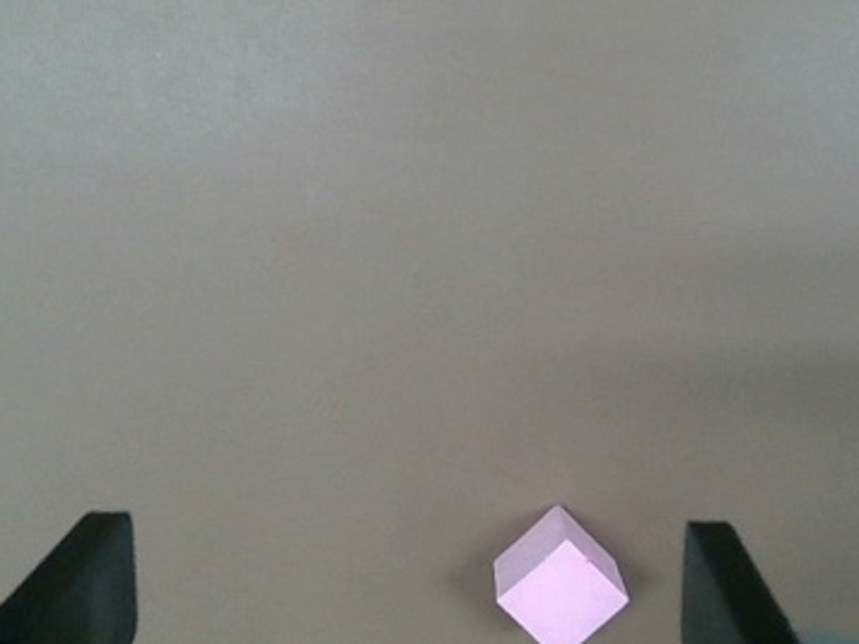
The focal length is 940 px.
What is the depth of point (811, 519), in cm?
66.2
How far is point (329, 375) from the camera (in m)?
0.655
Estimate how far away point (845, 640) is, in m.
0.669
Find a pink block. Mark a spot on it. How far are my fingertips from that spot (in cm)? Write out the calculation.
Where the fingertips would meet: at (409, 571), depth ~ 16.4 cm
Pink block: at (561, 587), depth ~ 60.6 cm
Forward = object depth - fingertip depth = 60.6 - 16.4 = 44.2 cm
Right of the fingertips ~ 7.0 cm
Down from the fingertips ~ 17.8 cm
Total distance = sqrt(forward**2 + right**2 + down**2) = sqrt(44.2**2 + 7.0**2 + 17.8**2) = 48.2 cm
